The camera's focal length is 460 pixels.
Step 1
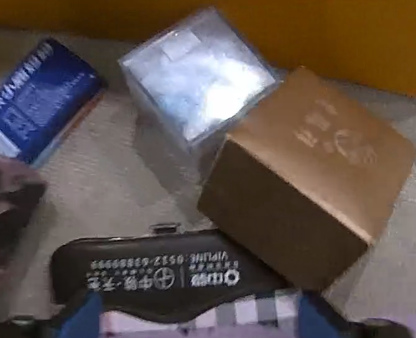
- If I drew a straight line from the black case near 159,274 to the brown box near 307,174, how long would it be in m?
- About 0.065 m, straight-line.
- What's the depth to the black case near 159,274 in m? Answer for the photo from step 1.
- About 0.159 m.
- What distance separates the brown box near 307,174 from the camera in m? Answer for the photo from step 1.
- About 0.129 m from the camera.
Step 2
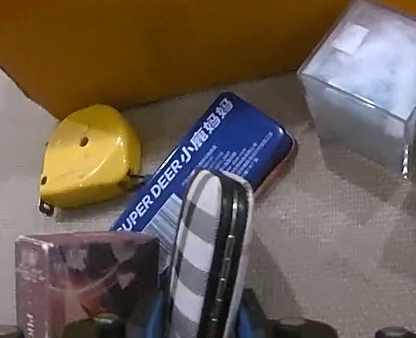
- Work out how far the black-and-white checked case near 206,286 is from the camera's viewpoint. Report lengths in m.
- That's 0.118 m.
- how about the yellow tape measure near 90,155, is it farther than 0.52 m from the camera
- nope
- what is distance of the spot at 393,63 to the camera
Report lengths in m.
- Looks like 0.147 m.
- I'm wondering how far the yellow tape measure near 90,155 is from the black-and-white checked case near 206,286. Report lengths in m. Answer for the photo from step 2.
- Looks like 0.123 m.
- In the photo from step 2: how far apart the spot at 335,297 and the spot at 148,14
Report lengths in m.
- They're about 0.134 m apart.
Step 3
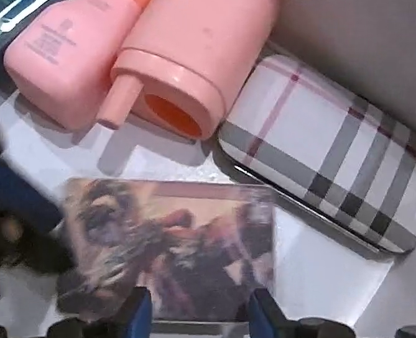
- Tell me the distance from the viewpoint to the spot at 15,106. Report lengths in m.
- 0.220 m or so.
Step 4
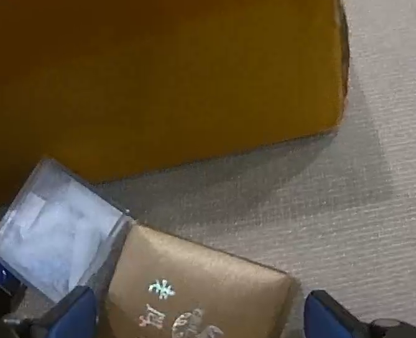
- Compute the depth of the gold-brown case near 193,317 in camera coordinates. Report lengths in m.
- 0.132 m, roughly.
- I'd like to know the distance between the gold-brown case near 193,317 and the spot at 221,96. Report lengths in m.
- Somewhere around 0.080 m.
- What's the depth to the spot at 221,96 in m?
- Somewhere near 0.169 m.
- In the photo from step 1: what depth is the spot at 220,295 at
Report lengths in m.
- It's 0.157 m away.
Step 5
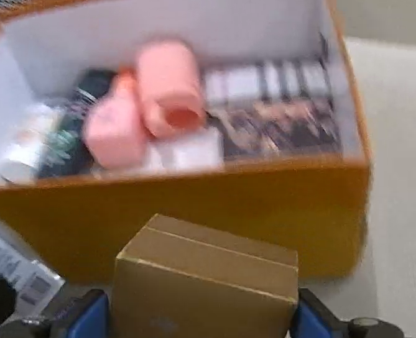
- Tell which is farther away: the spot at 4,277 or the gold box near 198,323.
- The spot at 4,277.
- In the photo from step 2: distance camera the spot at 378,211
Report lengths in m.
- Close to 0.170 m.
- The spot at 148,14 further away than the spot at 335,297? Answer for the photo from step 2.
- yep
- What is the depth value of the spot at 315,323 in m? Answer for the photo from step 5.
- 0.108 m, roughly.
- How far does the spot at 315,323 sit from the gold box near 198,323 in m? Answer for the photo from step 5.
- I get 0.035 m.
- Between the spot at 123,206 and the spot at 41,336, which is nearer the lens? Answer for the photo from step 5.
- I'd say the spot at 41,336.
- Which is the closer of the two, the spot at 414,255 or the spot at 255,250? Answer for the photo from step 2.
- Should be the spot at 414,255.
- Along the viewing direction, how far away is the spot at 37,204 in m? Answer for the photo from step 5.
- 0.247 m.
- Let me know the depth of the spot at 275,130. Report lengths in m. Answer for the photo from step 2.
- I'd estimate 0.190 m.
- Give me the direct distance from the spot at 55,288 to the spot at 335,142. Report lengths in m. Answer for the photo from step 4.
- Straight line: 0.131 m.
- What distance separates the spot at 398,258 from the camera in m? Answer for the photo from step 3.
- 0.199 m or so.
